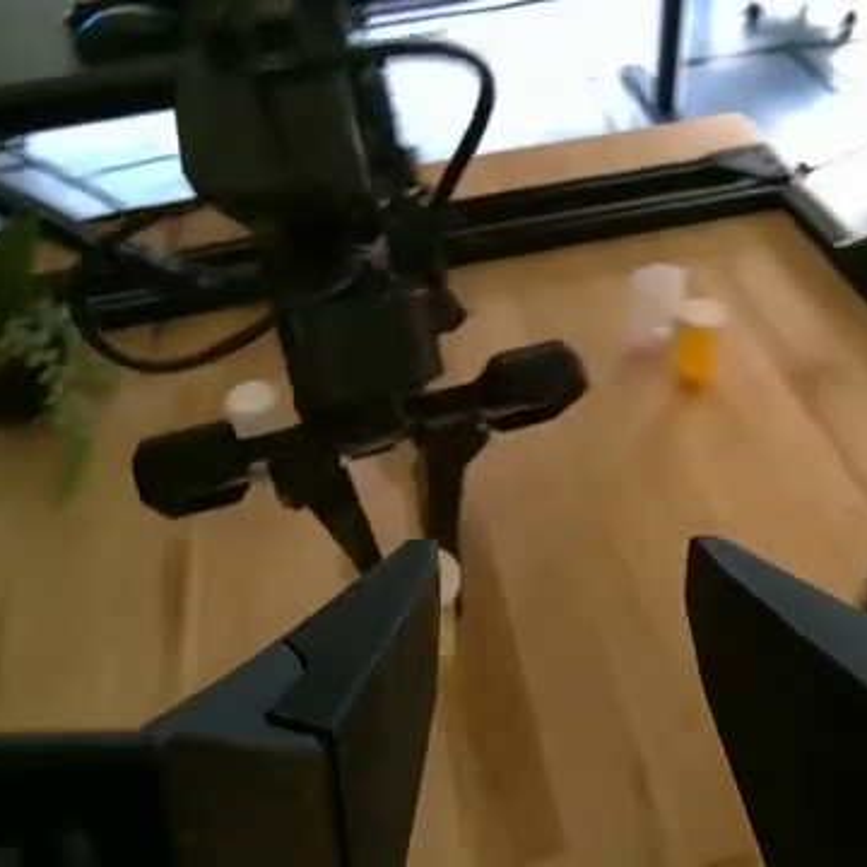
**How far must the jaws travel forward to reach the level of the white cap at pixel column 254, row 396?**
about 34.9 centimeters

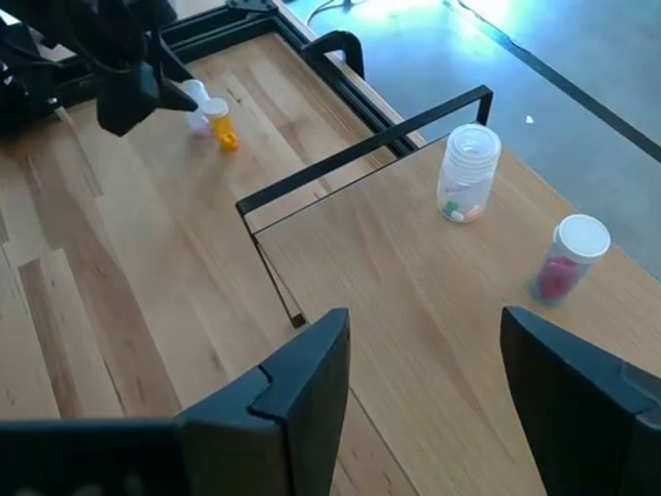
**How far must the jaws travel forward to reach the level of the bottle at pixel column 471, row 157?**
about 16.7 centimeters

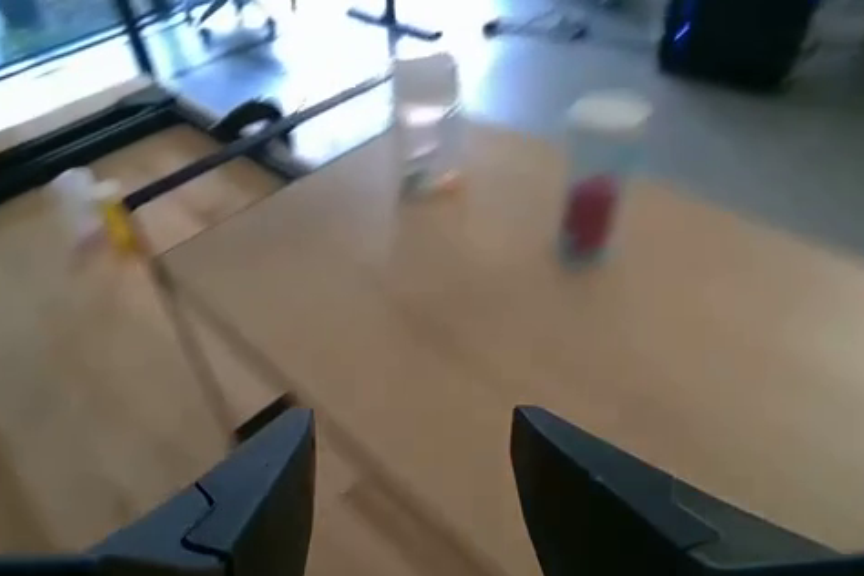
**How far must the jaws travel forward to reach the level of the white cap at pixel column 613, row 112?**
about 12.7 centimeters

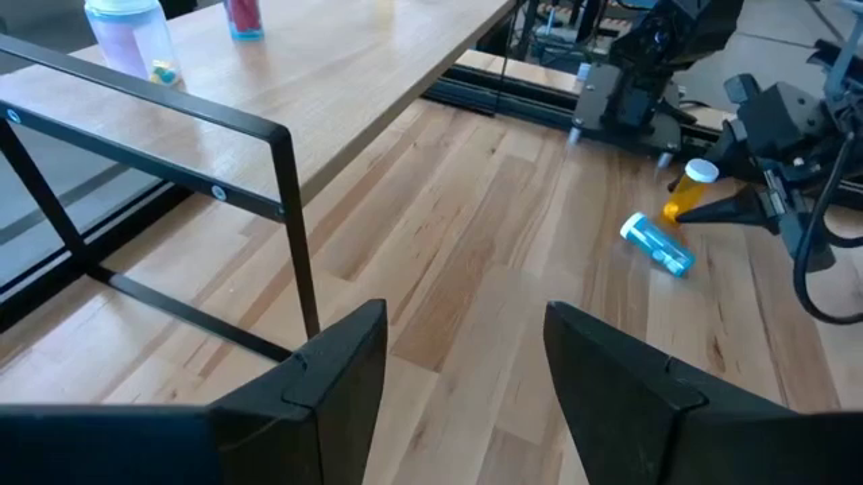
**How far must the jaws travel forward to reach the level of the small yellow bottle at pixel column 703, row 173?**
about 29.5 centimeters

